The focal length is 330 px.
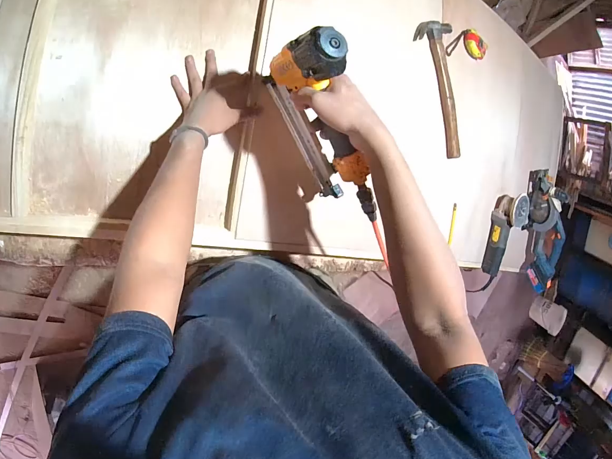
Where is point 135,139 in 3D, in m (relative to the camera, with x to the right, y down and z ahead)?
(-0.287, -0.165, 0.495)

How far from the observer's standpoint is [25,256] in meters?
0.485

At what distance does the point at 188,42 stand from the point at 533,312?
10.815 ft

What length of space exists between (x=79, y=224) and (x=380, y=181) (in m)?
0.478

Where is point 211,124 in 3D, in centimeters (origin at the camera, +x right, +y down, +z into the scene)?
(-13.8, -16.4, 46.7)

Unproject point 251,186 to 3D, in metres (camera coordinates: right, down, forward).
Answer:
(-0.095, -0.077, 0.572)

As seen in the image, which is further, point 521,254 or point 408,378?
point 521,254

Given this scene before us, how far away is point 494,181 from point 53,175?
1.112 meters

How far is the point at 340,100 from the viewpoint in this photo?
1.192 ft

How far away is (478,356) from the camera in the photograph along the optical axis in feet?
0.978

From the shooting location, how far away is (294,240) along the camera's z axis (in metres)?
0.633

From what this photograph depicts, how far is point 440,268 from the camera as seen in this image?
0.340m

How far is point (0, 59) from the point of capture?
0.330 meters

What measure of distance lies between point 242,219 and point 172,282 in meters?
0.278

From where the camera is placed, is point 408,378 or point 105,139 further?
point 105,139

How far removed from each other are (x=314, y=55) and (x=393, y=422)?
14.24 inches

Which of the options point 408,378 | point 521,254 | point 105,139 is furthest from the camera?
point 521,254

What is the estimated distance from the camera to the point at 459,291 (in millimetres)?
348

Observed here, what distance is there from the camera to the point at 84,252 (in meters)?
0.551

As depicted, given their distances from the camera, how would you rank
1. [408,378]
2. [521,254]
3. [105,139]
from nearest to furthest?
[408,378] → [105,139] → [521,254]

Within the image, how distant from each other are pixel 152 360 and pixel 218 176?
40.3 cm

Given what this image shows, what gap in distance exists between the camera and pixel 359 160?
427 mm
